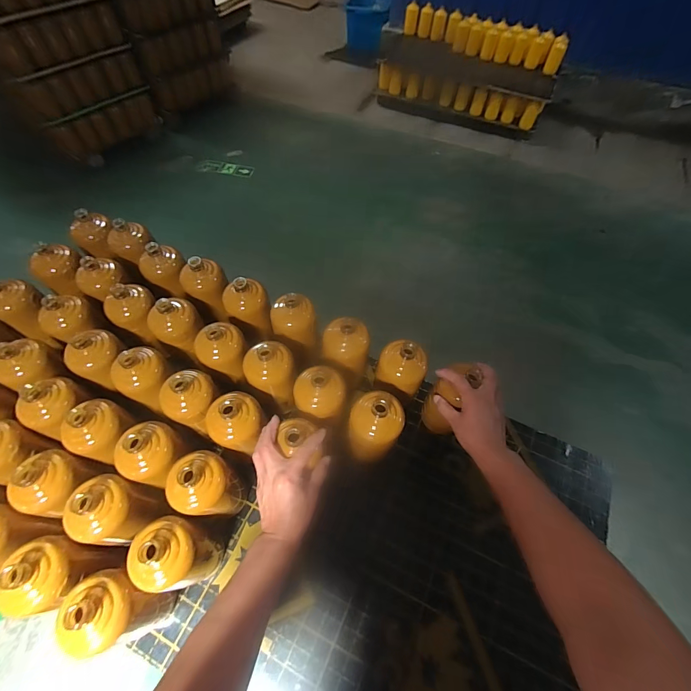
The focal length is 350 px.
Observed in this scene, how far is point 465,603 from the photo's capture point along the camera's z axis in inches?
21.36

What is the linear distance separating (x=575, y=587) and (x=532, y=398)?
1499mm

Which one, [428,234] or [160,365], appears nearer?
[160,365]

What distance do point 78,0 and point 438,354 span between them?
2.392 meters

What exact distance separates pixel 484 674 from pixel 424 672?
8.6 centimetres

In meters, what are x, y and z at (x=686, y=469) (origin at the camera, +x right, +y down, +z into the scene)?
(1.326, 0.482, 1.364)

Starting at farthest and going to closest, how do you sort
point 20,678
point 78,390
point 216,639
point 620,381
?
point 620,381, point 20,678, point 78,390, point 216,639

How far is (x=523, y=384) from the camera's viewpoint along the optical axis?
1.709 meters

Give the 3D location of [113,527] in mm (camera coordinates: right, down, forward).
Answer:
(-302, 237, 457)

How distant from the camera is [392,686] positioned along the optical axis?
49.3cm

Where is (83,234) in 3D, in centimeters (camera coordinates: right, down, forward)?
(-53.3, -22.6, 71.5)

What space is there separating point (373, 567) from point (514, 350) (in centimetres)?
146.6

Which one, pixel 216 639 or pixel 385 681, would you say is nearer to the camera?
pixel 216 639

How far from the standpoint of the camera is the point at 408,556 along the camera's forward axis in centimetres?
57.5

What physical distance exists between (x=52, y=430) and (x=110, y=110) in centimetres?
228.7

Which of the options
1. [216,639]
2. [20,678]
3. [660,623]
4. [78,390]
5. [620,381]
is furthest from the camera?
[620,381]

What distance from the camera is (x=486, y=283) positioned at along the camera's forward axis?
5.487 feet

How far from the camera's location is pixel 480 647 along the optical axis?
0.515 metres

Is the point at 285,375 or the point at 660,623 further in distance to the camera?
the point at 285,375

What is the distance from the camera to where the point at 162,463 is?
19.71 inches

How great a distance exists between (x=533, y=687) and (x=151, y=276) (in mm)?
904

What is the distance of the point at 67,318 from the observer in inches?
24.11

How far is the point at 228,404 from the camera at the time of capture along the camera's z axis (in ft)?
1.668
